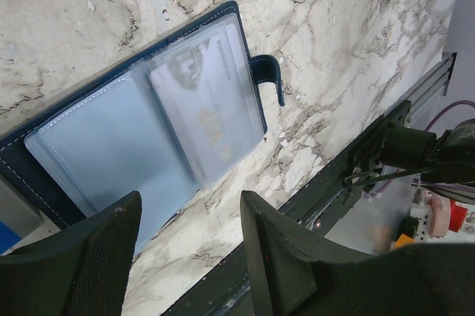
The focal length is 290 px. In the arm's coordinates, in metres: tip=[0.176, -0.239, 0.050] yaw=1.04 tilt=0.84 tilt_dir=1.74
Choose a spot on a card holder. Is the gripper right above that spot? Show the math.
Card holder: at (117, 141)
Spot straight below the gripper: (158, 178)
Offset right in the image: about -0.023 m
Offset up in the image: about 0.028 m
Image right, in the arm's axes = (cos(yaw), sin(yaw)) = (cos(1.04), sin(1.04)) = (0.506, 0.862)
Image up, in the arm's axes = (-sin(yaw), cos(yaw)) = (-0.862, 0.506)
Move = offset right * image right + offset up * image up = -0.023 * (0.506, 0.862) + 0.028 * (-0.862, 0.506) = (-0.036, -0.006) m
Target = tip + move = (0.176, -0.239) + (-0.036, -0.006) = (0.140, -0.245) m
Length of the move = sqrt((-0.036)^2 + (-0.006)^2) = 0.036 m
Lined up (within 0.02 m)? 0.036 >= 0.02, so no
